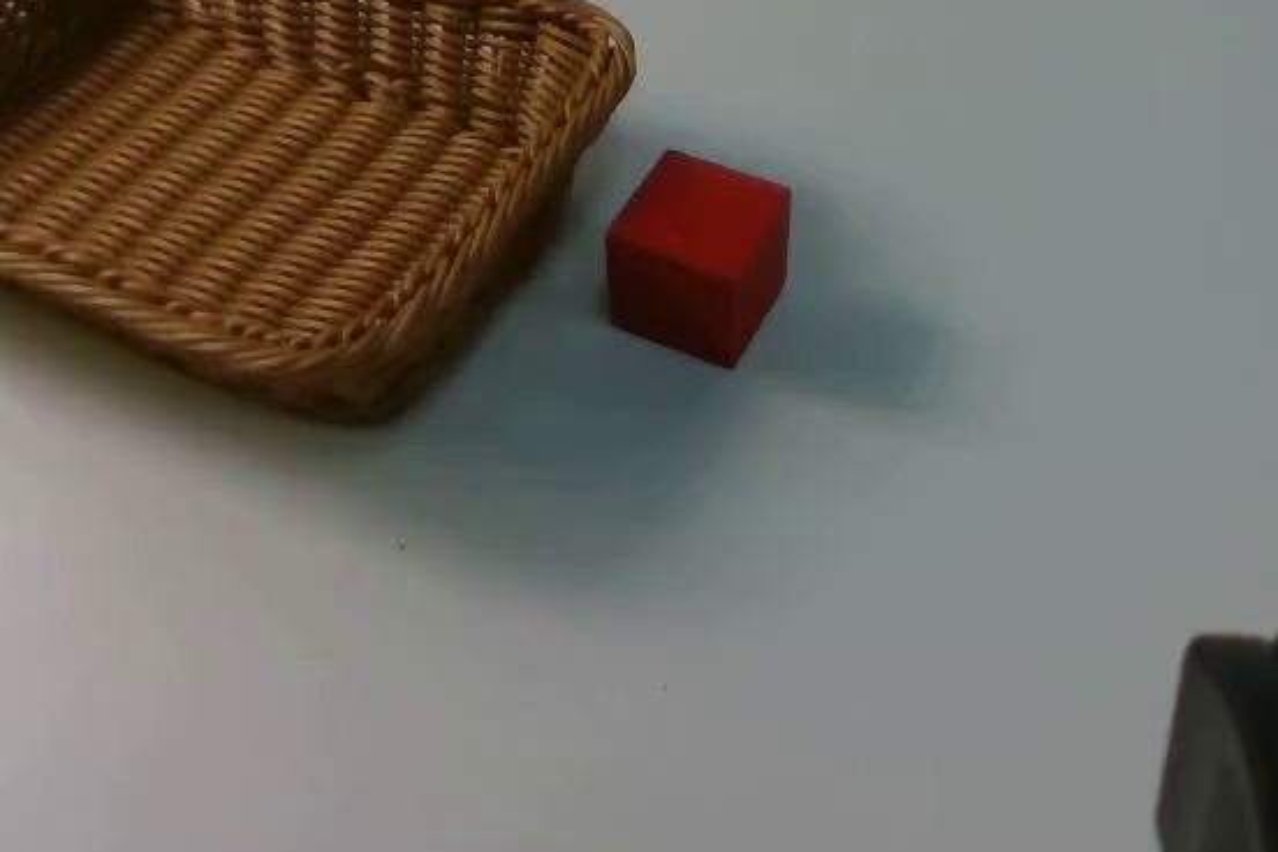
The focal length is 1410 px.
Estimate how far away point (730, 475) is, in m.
0.475
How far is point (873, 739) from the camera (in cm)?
41.4
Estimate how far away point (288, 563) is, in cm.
45.1
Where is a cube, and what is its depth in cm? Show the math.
Location: (698, 255)
Edges: (663, 346), (730, 168)
Span in pixels = √((730 - 663)² + (346 - 168)²) = 190 px
Physical span ≈ 6.8 cm
Distance from the camera = focal length × physical span / span in pixels = 1410 × 6.8 / 190 = 50.5 cm
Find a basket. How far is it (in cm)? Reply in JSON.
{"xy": [232, 174], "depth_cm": 55.9}
